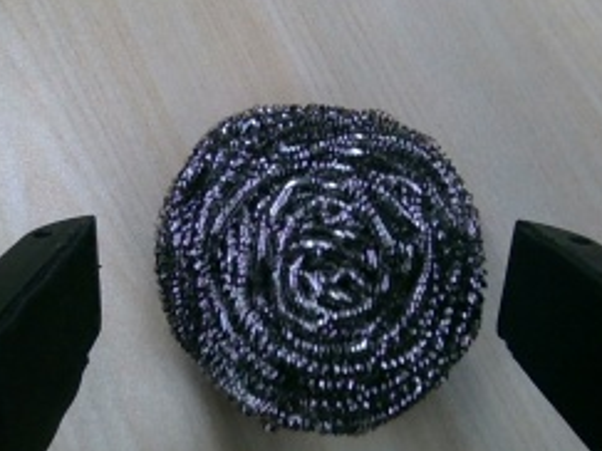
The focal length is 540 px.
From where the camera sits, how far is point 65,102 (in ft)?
0.424

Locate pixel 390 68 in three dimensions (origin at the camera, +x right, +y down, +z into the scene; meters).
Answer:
(0.022, -0.039, 0.134)

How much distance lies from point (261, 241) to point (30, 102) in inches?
3.14

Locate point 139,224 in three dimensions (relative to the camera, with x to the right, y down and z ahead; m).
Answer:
(-0.039, 0.000, 0.128)

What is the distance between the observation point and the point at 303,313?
9.1 centimetres

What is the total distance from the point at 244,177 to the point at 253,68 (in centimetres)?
5.0

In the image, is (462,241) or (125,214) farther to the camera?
(125,214)

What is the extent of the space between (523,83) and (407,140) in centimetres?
5.6

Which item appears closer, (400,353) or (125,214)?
(400,353)

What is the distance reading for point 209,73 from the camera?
0.432ft

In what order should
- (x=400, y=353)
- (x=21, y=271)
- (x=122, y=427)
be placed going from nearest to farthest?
1. (x=21, y=271)
2. (x=400, y=353)
3. (x=122, y=427)

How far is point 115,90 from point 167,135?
1.8cm

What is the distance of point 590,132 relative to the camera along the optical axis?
5.29 inches

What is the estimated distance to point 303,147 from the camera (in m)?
0.093

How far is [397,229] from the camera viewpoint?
3.62 inches

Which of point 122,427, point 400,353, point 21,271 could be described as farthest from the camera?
point 122,427

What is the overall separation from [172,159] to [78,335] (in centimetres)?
5.7

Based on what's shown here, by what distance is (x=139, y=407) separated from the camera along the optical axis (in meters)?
0.124

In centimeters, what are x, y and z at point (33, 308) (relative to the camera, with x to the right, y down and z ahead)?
(-3.5, 1.1, 6.8)

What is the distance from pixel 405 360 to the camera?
0.093 metres

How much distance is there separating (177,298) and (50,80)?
74mm

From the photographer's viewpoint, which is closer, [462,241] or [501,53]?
[462,241]

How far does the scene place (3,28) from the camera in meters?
0.130
